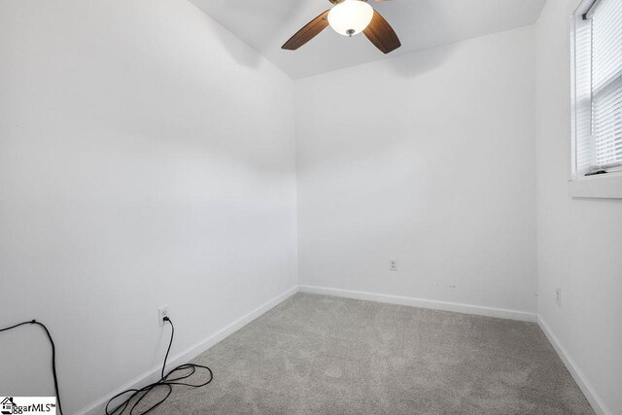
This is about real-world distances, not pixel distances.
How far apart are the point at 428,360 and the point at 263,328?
4.11 ft

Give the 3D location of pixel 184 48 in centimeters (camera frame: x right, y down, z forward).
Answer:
(-84, -105, 195)

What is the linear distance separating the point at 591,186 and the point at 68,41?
2550mm

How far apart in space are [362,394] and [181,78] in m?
2.18

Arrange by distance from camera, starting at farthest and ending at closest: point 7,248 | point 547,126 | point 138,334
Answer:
point 547,126 → point 138,334 → point 7,248

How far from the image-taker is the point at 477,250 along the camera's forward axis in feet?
8.36

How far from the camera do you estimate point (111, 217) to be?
1.53m

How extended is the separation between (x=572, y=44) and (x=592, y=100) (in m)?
0.34

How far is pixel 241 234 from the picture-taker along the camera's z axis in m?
2.47

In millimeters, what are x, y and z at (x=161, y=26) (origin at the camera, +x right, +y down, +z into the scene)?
(-914, -1107, 1809)

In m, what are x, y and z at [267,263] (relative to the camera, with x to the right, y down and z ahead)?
(-0.41, 0.54, 2.80)

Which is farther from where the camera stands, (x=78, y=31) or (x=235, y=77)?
(x=235, y=77)

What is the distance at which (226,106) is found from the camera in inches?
91.4

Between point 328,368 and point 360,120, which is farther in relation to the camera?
point 360,120

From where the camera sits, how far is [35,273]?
1251mm

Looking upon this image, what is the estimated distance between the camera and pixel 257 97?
8.80ft

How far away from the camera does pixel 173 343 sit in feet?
6.13

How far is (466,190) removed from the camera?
257cm

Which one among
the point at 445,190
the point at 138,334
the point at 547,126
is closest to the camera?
the point at 138,334

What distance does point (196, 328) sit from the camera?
80.2 inches

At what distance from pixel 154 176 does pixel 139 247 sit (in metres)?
0.42

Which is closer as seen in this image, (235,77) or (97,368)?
(97,368)

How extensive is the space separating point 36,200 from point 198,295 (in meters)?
1.10
